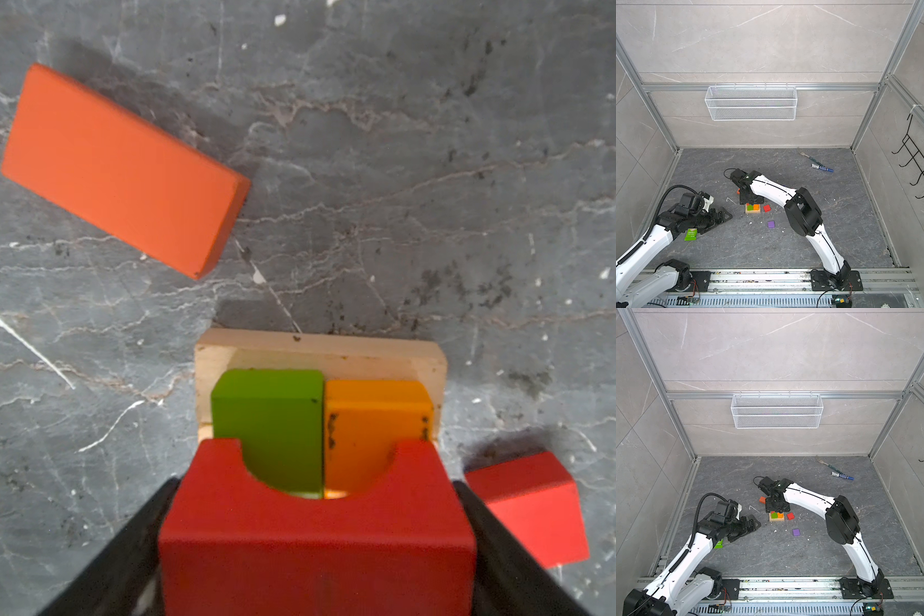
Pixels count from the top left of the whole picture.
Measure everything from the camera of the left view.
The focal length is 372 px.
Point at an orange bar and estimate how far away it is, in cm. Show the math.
Position in the image: (376, 417)
Edges: (325, 438), (431, 439)
Size in pixels = sqrt((431 - 325)**2 + (439 - 438)**2) = 106 px
Actual size ~ 2.8 cm
Depth = focal length * actual size / size in pixels = 372 * 2.8 / 106 = 9.8 cm
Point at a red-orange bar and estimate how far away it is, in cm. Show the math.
Position in the image: (121, 170)
Edges: (91, 223), (147, 121)
Size in pixels = sqrt((147 - 91)**2 + (223 - 121)**2) = 116 px
Actual size ~ 3.1 cm
Depth = focal length * actual size / size in pixels = 372 * 3.1 / 116 = 9.9 cm
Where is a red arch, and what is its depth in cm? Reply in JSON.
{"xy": [315, 538], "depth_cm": 6.8}
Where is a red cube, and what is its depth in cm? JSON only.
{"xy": [532, 503], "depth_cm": 11.7}
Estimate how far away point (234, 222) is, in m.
0.116
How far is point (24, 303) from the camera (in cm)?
12.5
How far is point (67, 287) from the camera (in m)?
0.123
